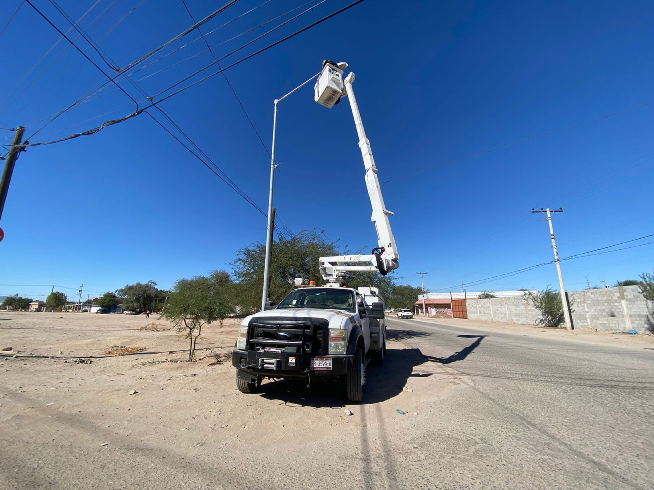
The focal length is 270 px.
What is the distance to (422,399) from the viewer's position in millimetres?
4660

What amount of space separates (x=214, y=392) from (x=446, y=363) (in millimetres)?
6410

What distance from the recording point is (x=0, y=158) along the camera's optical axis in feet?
25.0

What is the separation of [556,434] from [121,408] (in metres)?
5.97

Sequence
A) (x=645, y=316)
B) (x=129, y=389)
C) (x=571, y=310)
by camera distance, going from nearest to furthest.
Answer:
1. (x=129, y=389)
2. (x=645, y=316)
3. (x=571, y=310)

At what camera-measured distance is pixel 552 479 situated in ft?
7.91

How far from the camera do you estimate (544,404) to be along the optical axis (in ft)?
14.4

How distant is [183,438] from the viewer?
10.6 feet

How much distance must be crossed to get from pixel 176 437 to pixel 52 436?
1386 millimetres

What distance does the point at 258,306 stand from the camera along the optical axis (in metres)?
14.6

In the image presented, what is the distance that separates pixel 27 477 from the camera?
2.35 metres

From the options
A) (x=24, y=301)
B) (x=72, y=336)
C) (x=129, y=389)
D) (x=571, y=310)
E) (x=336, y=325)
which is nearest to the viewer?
(x=336, y=325)

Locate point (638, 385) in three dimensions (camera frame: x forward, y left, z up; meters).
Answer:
(5.52, -6.35, -2.86)

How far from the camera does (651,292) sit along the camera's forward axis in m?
16.2

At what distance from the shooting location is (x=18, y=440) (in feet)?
9.85

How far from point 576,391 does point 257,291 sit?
41.2 feet

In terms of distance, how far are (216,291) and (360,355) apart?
6318 mm

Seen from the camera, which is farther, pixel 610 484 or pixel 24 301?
pixel 24 301

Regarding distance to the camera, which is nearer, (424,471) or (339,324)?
(424,471)

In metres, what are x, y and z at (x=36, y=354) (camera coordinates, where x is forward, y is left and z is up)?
(7.95, 8.52, -3.22)

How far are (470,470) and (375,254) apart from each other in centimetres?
519

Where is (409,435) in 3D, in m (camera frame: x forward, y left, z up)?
(3.32, -1.01, -2.33)

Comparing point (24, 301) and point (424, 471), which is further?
point (24, 301)
